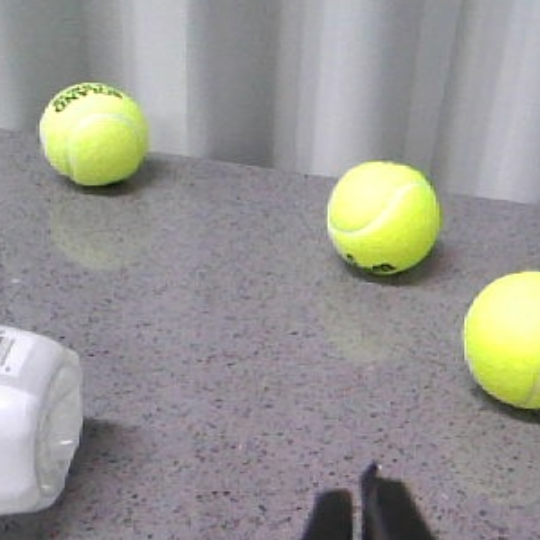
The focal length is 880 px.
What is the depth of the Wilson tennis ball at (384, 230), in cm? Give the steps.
True size ≈ 6.5 cm
Edges: (384, 162), (384, 274)
Apparent size = 274 - 162 = 112 px
Depth = focal length · true size / apparent size = 880 · 6.5 / 112 = 51.1 cm
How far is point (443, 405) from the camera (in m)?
0.433
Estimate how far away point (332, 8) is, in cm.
60.2
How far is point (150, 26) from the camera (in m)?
0.619
